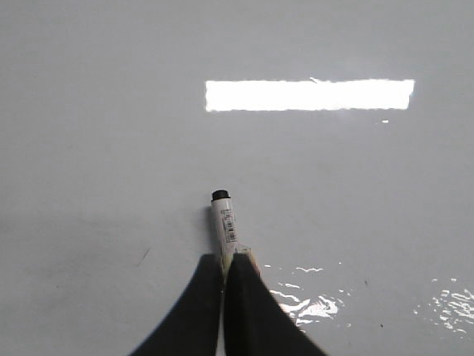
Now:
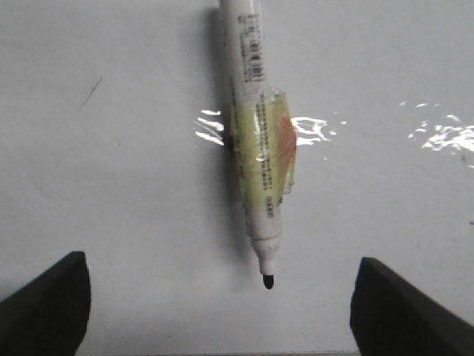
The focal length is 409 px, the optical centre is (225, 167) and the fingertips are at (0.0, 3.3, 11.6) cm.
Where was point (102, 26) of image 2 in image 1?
[151, 220]
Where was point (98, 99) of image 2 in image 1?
[147, 260]
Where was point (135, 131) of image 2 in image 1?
[168, 276]
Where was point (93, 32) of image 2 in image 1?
[146, 224]
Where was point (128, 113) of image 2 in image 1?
[164, 266]
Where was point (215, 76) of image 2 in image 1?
[212, 242]
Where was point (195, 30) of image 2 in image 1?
[200, 218]
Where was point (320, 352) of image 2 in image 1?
out of view
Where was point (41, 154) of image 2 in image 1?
[115, 295]
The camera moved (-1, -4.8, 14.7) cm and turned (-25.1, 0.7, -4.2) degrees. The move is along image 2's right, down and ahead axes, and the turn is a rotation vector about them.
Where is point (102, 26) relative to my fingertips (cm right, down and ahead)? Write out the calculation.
Match in image 1: (151, 220)
Lens distortion: small
Corrected for the turn = (151, 220) rotated by (25.1, -0.7, 4.2) degrees = (145, 30)
Parallax in x = 145 − 102 = 43 px
Pixels from centre = 145 − 225 = -80 px
Depth = (focal length × move right − pixels from centre × move ahead) / parallax = (409 × (-1) − (-80) × 14.7) / 43 = (-409 − (-1176)) / 43 = 767 / 43 = 17.8 cm
Right of the camera = (x − centre x) × depth / focal length = (102 − 225) × 17.8 / 409 = -5.4 cm
Down from the camera = (y − centre y) × depth / focal length = (26 − 167) × 17.8 / 409 = -6.1 cm
Offset = (right, down, depth) − fingertips = (-5.4, -6.1, 17.8) − (0.0, 3.3, 11.6) = (-5.4, -9.4, 6.2) cm
Between the fingers? no
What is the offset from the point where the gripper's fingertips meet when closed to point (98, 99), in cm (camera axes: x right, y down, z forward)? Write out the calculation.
Match in image 1: (147, 260)
Lens distortion: small
Corrected for the turn = (147, 260) rotated by (25.1, -0.7, 4.2) degrees = (142, 72)
Parallax in x = 142 − 98 = 44 px
Pixels from centre = 142 − 225 = -83 px
Depth = (focal length × move right − pixels from centre × move ahead) / parallax = (409 × (-1) − (-83) × 14.7) / 44 = (-409 − (-1220.1)) / 44 = 811.1 / 44 = 18.4 cm
Right of the camera = (x − centre x) × depth / focal length = (98 − 225) × 18.4 / 409 = -5.7 cm
Down from the camera = (y − centre y) × depth / focal length = (99 − 167) × 18.4 / 409 = -3.1 cm
Offset = (right, down, depth) − fingertips = (-5.7, -3.1, 18.4) − (0.0, 3.3, 11.6) = (-5.7, -6.4, 6.8) cm
Between the fingers? no
